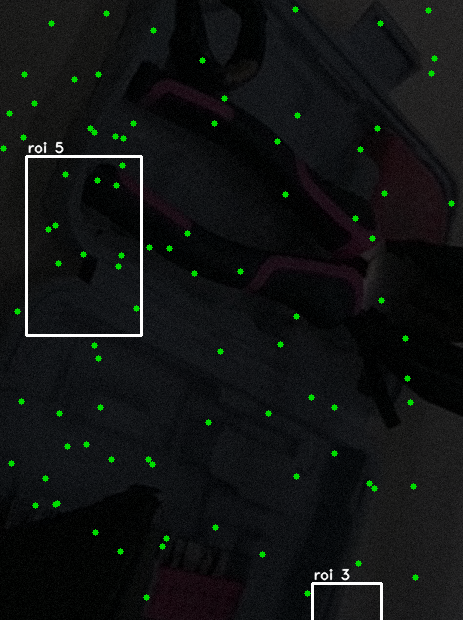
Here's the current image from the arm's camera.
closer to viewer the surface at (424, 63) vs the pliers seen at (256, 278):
The pliers seen at (256, 278).
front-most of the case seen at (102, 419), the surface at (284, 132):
The case seen at (102, 419).
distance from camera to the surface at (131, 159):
24.0 centimetres.
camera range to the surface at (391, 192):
32.8 centimetres.
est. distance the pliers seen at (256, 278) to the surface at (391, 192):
11.5 centimetres.
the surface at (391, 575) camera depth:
41.3 centimetres.
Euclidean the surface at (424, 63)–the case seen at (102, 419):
24.7 centimetres.
